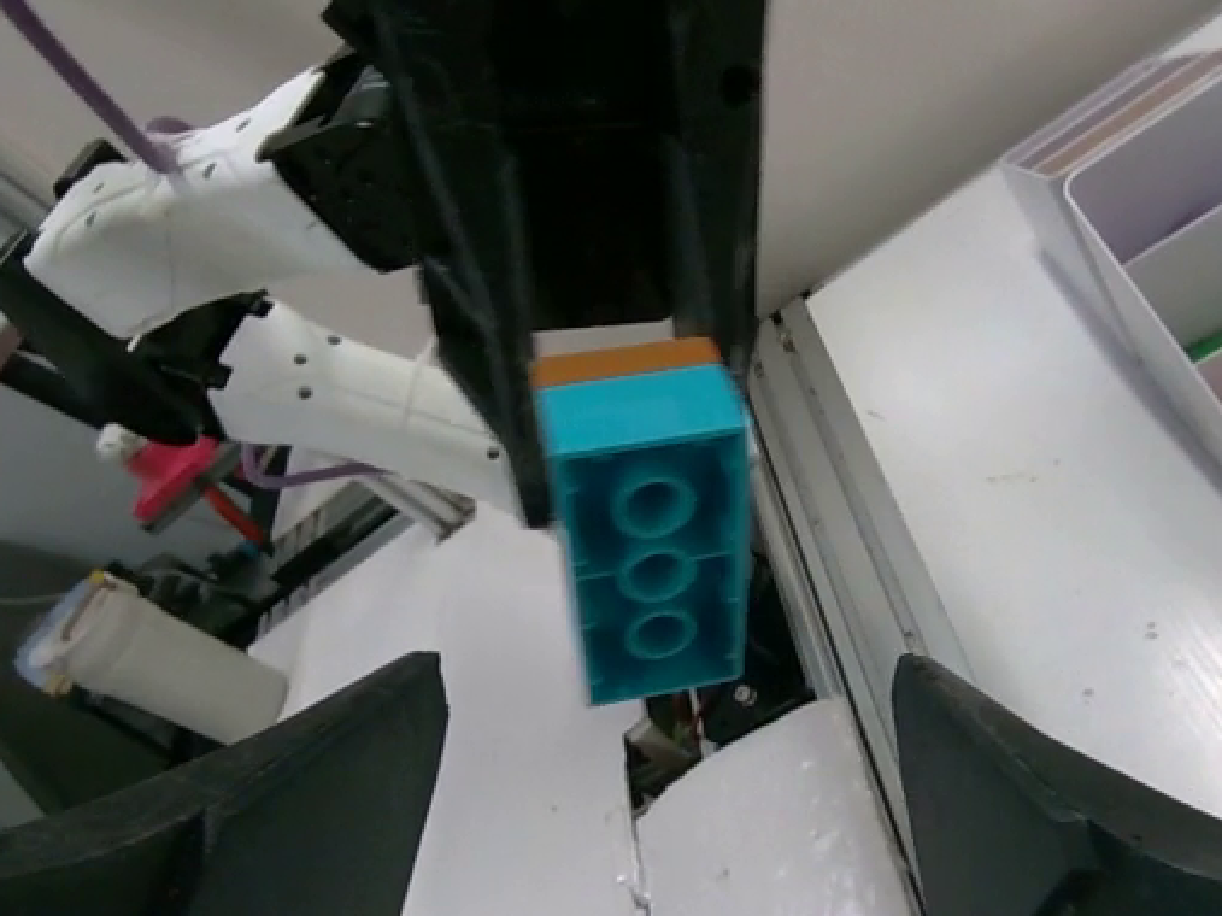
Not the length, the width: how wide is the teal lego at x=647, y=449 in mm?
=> Approximately 31 millimetres
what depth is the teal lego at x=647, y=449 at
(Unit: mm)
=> Approximately 151 millimetres
